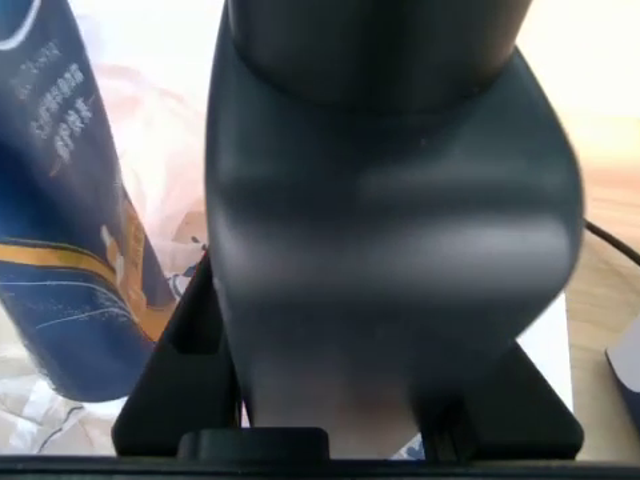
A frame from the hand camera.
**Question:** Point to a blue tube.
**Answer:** x=26, y=199

